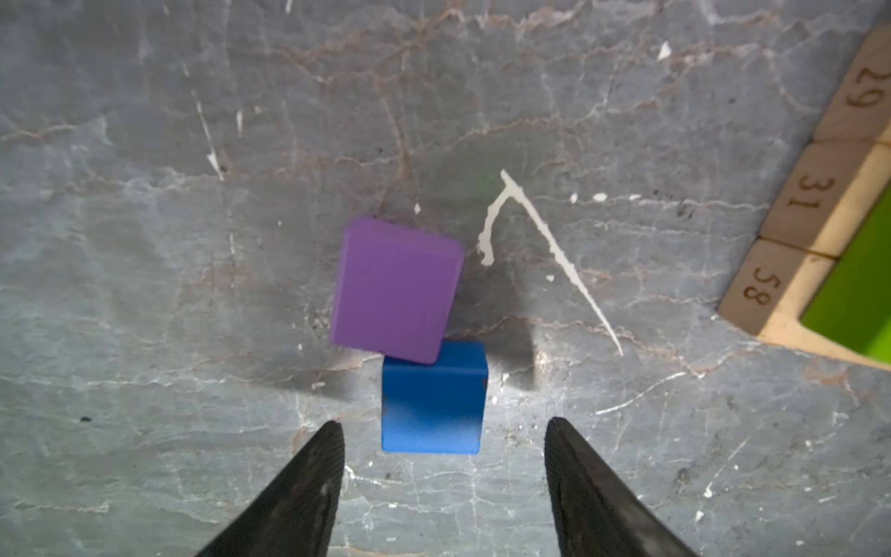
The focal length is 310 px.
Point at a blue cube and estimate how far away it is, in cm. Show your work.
Pixel: (434, 397)
Edges: (382, 395), (485, 397)
Span in pixels = √((485 − 382)² + (397 − 395)²) = 103 px
True span ≈ 2.9 cm
Depth = focal length × true span ÷ span in pixels = 310 × 2.9 ÷ 103 = 8.7 cm
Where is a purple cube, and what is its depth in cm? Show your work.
Pixel: (400, 265)
Edges: (338, 276), (450, 304)
Span in pixels = √((450 − 338)² + (304 − 276)²) = 115 px
True span ≈ 2.9 cm
Depth = focal length × true span ÷ span in pixels = 310 × 2.9 ÷ 115 = 7.8 cm
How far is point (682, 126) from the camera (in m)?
0.082
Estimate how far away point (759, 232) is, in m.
0.091
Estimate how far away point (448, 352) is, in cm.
9.4
